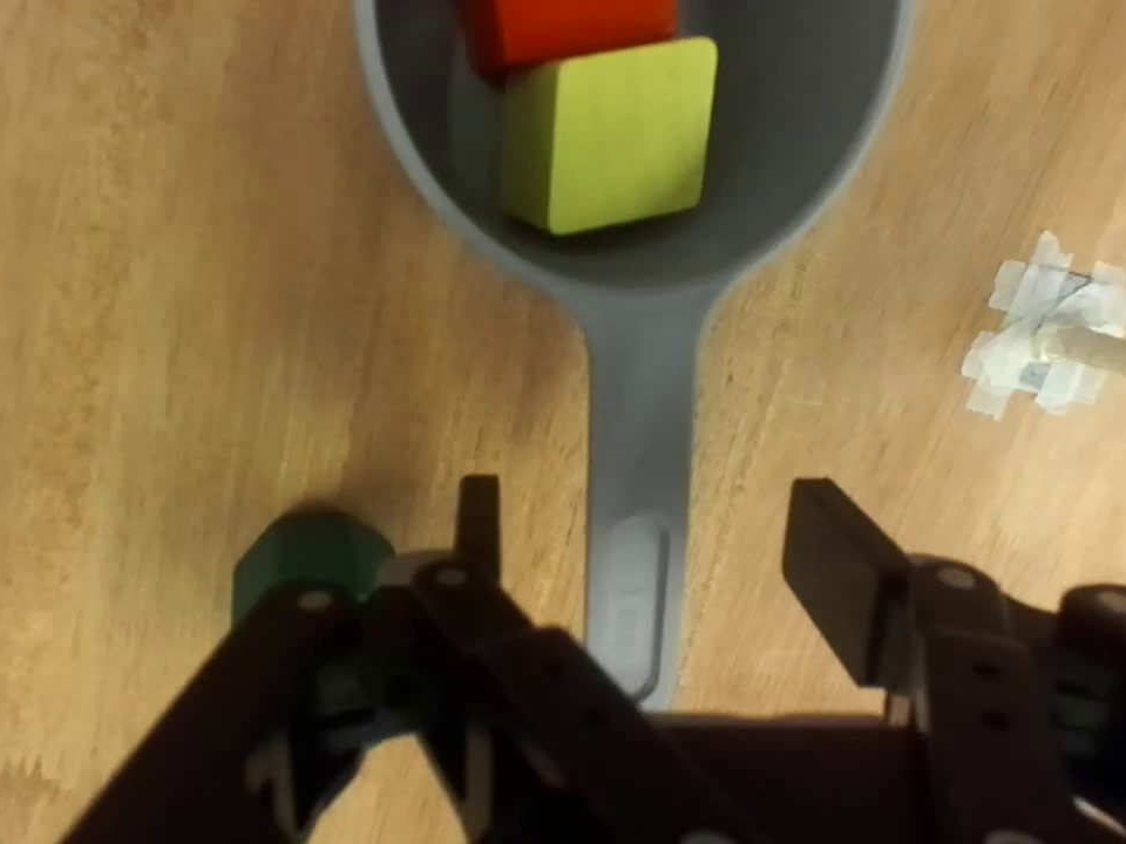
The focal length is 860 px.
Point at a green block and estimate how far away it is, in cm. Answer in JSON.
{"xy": [606, 109], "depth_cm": 14.5}
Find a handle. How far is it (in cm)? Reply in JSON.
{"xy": [643, 335], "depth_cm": 13.8}
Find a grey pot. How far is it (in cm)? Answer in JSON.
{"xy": [638, 277], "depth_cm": 14.1}
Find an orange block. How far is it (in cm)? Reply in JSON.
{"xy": [528, 33], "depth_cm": 14.7}
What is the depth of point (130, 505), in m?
0.187
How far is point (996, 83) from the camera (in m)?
0.205
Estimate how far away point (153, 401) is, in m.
0.182
